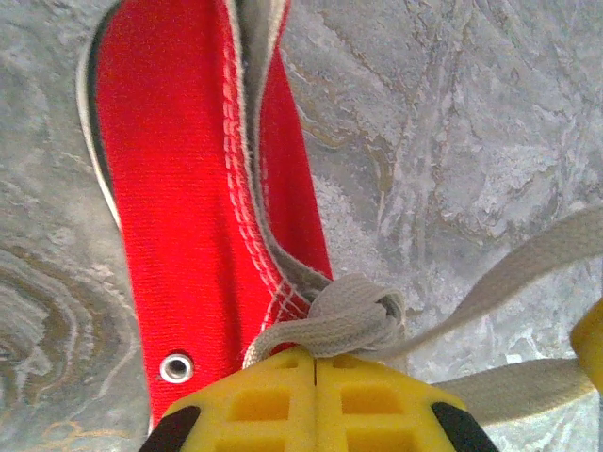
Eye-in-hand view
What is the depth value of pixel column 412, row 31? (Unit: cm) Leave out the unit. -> 21.2
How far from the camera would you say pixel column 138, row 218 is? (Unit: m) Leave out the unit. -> 0.090
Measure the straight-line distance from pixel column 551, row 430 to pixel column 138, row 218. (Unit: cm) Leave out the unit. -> 43.3
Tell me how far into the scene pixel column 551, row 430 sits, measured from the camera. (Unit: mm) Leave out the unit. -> 354
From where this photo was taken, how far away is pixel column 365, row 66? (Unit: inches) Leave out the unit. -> 7.5
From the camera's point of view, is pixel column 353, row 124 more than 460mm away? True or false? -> False
